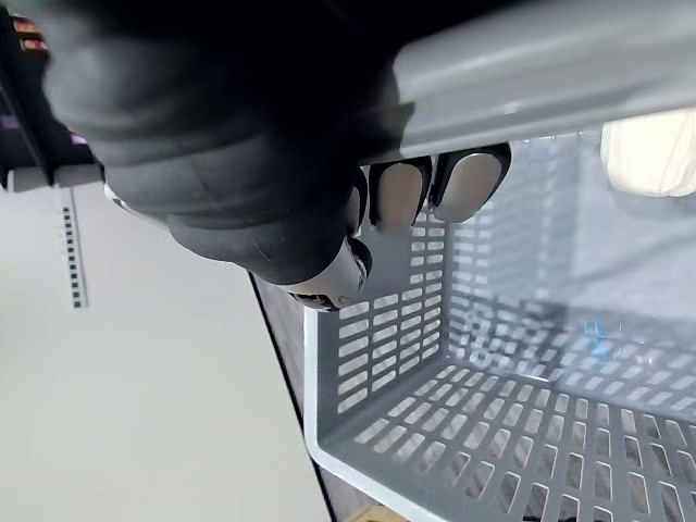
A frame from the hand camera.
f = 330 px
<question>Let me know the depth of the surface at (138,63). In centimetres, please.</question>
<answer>4.2 centimetres</answer>
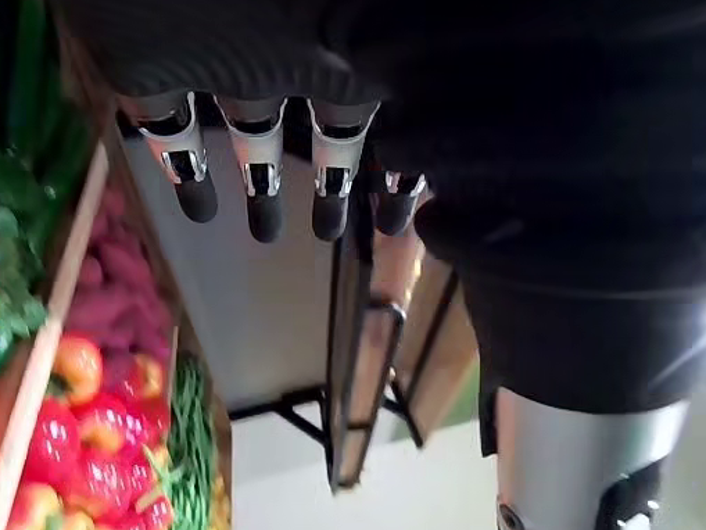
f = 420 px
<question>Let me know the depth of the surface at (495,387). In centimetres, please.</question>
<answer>10.6 centimetres</answer>
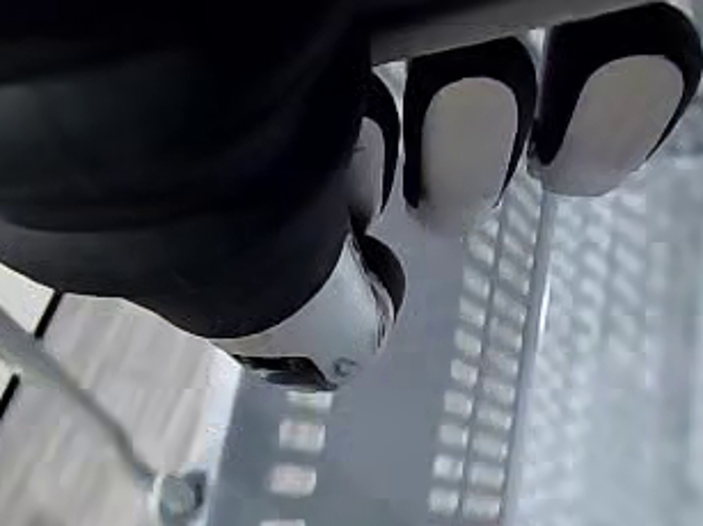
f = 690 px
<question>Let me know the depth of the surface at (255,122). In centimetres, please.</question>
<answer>6.3 centimetres</answer>
